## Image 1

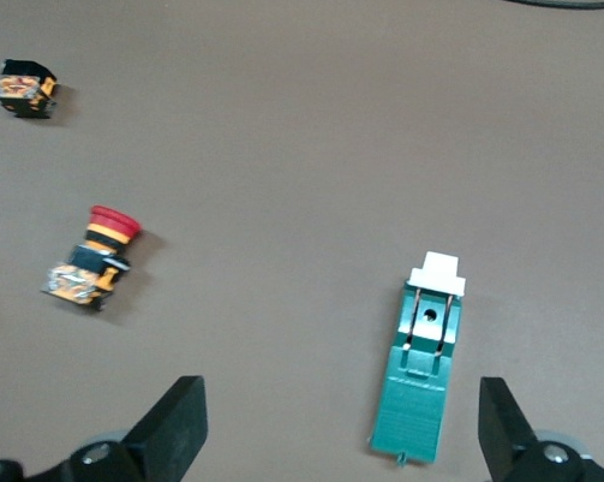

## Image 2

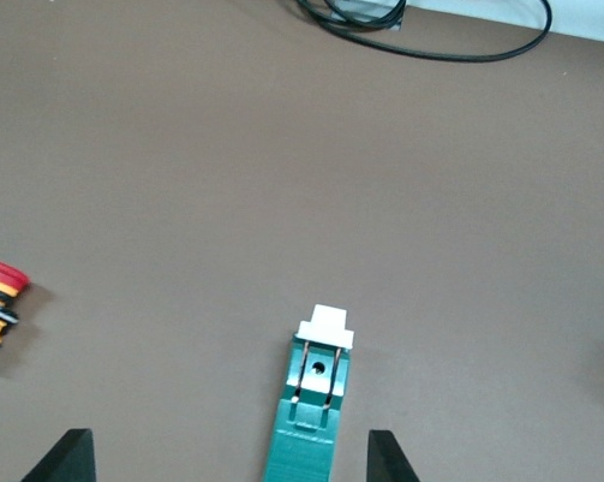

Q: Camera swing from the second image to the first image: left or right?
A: left
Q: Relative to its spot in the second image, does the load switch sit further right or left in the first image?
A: right
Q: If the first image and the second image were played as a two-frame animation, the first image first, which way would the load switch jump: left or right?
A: left
